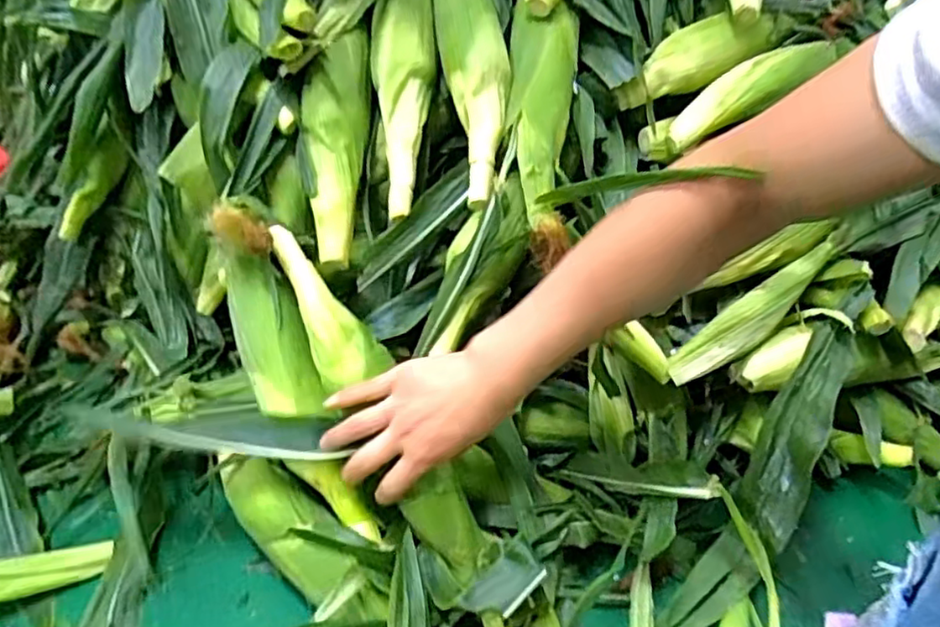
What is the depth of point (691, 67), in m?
0.59
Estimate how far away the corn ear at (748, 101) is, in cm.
61.2
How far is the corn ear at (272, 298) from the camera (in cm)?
54.3
